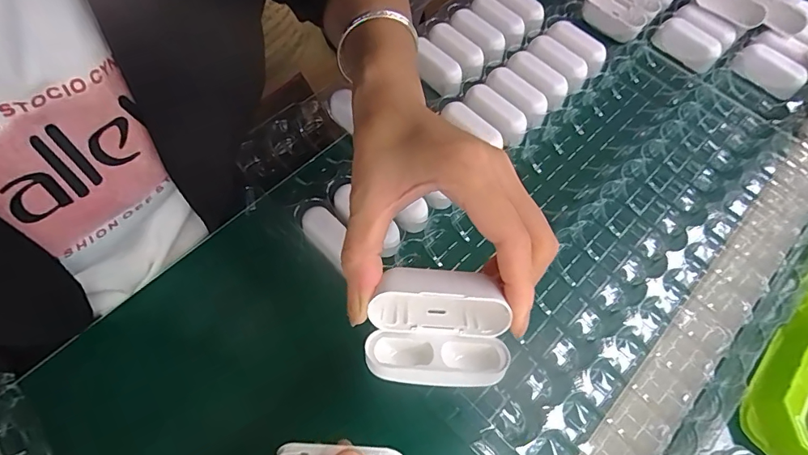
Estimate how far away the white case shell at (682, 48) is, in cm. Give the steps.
Opposite edges: (659, 26), (715, 63)
Physical span: about 6.8 cm
Span in pixels = sqrt((715 - 659)^2 + (63 - 26)^2) = 67 px
Focal length: about 450 px
Depth = focal length * physical span / span in pixels = 450 * 6.8 / 67 = 45.7 cm
